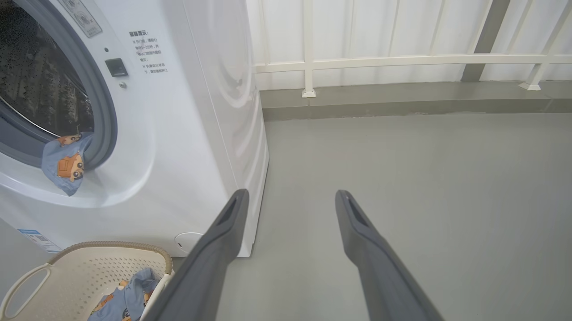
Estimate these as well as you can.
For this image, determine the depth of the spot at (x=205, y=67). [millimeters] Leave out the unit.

294

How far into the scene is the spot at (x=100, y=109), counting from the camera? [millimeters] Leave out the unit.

296

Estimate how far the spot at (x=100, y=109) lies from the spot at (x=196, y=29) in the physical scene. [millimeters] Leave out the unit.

173

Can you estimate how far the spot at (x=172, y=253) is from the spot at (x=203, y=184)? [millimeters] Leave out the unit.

259

